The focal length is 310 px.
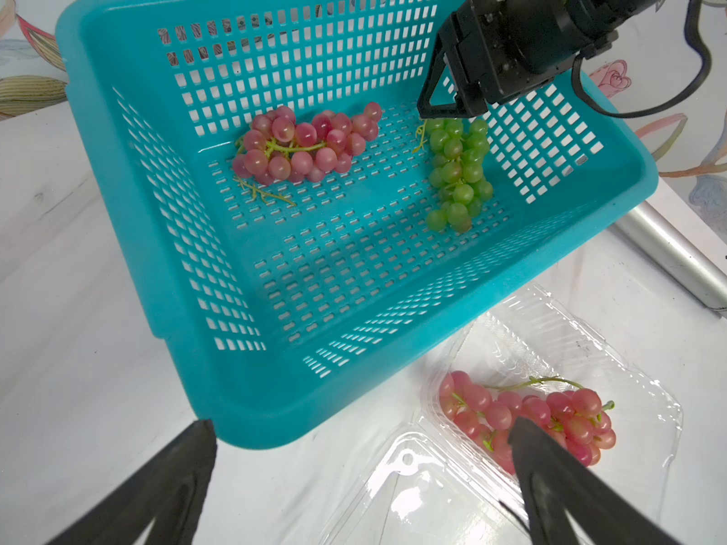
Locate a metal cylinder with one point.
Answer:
(682,267)

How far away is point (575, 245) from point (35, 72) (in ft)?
1.403

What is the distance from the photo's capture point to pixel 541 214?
30.0 cm

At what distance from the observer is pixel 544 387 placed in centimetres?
26.9

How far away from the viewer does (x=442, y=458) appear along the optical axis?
0.235 meters

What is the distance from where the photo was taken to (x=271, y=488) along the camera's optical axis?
20.6 centimetres

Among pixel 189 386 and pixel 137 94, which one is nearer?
pixel 189 386

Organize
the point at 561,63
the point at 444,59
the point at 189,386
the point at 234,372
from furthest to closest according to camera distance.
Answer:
1. the point at 444,59
2. the point at 561,63
3. the point at 234,372
4. the point at 189,386

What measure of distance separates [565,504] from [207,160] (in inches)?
12.01

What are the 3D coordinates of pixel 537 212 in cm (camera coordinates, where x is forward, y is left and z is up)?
(30.4, -17.4, 5.6)

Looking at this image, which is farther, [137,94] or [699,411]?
[699,411]

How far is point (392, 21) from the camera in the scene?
0.913 feet

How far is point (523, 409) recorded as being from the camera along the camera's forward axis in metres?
0.229

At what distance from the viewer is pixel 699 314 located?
0.335 meters

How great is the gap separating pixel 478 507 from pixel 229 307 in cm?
22.4

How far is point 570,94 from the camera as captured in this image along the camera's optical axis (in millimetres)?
264

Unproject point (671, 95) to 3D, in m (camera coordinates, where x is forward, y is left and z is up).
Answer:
(0.399, -0.410, 0.221)

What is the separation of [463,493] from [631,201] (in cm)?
23.4
